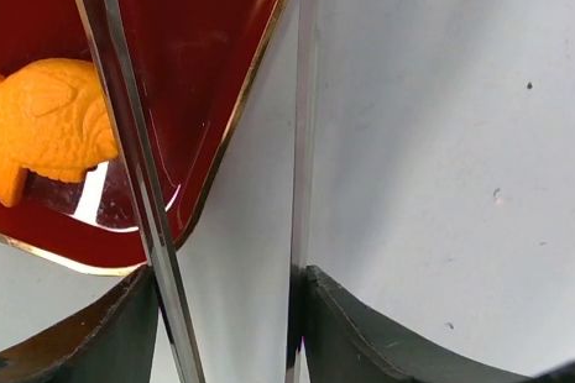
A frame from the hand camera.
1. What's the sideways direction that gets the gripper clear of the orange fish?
right
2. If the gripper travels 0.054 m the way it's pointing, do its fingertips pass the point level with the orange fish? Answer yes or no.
yes
